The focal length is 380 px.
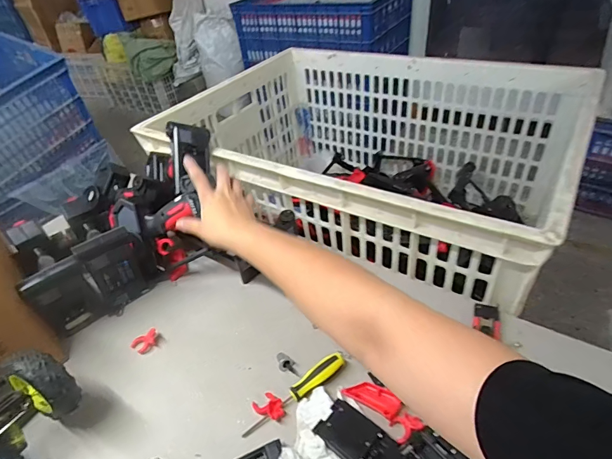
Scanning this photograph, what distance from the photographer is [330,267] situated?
1.197ft

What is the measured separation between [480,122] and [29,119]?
1.671 m

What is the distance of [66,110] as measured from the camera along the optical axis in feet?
5.411

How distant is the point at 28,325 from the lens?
0.509m

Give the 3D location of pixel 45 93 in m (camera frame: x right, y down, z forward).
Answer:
(-1.070, -0.559, 1.553)

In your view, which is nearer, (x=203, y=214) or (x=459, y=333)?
(x=459, y=333)

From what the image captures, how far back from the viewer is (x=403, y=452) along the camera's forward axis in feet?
1.405

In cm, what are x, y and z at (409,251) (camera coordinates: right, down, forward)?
(16.5, 3.5, 61.0)

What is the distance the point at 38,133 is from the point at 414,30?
6.794 ft

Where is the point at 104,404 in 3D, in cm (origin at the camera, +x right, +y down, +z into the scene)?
(-26.9, 23.4, 50.6)

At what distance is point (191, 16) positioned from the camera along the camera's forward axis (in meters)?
2.510

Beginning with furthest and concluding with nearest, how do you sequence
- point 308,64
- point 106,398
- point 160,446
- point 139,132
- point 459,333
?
1. point 308,64
2. point 139,132
3. point 106,398
4. point 160,446
5. point 459,333

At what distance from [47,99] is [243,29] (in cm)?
109.6

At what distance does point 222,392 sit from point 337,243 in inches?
12.56

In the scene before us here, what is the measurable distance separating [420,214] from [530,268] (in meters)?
0.153

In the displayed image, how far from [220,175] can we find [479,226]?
364 mm

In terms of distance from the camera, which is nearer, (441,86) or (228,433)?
(228,433)

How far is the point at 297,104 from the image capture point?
4.270 ft

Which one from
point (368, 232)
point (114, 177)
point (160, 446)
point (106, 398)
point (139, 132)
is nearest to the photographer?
point (160, 446)

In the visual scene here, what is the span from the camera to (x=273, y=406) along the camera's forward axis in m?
0.472

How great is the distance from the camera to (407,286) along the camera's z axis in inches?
25.82

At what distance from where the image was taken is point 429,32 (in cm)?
231.6

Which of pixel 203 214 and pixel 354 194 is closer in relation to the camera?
pixel 203 214
